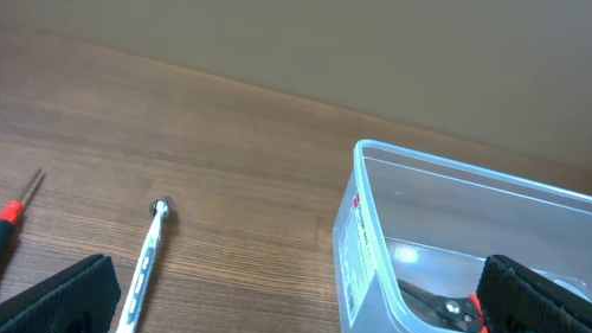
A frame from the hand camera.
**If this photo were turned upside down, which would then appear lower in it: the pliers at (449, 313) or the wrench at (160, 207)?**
the wrench

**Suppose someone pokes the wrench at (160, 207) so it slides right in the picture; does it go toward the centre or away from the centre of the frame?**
toward the centre

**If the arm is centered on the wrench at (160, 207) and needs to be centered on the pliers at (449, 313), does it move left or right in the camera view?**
right

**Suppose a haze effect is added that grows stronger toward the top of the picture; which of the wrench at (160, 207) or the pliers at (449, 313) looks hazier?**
the wrench

